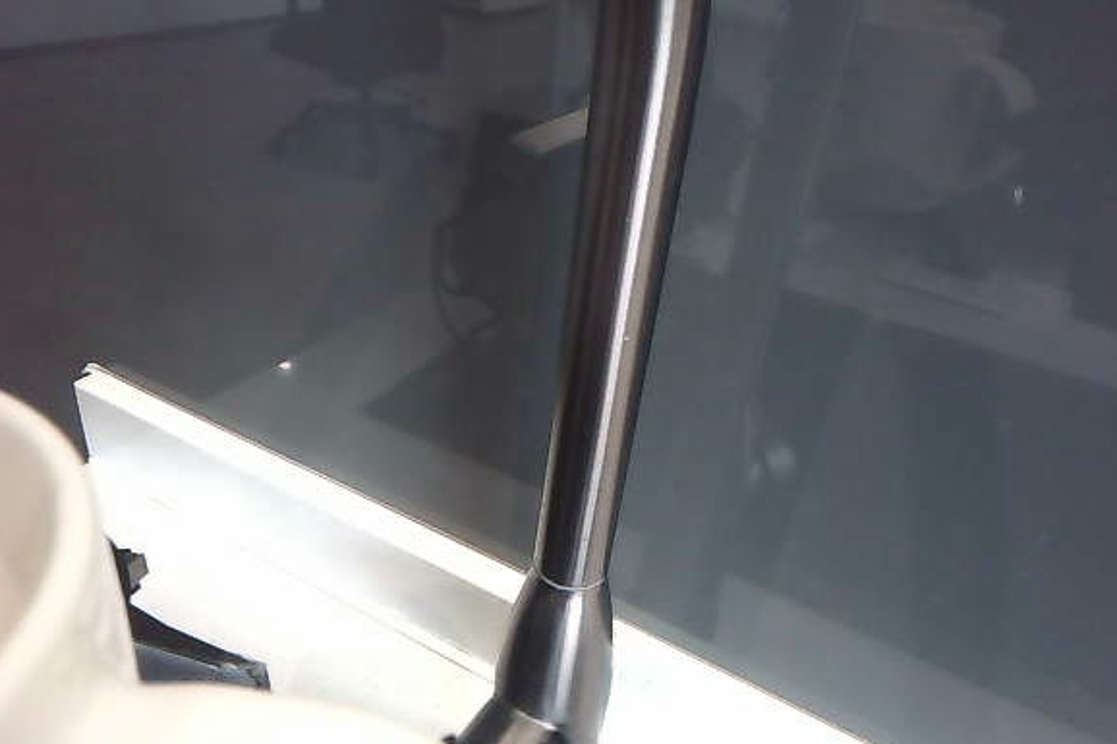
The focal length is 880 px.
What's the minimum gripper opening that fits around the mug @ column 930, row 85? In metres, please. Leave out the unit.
0.040

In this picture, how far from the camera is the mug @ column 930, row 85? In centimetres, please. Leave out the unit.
23.1

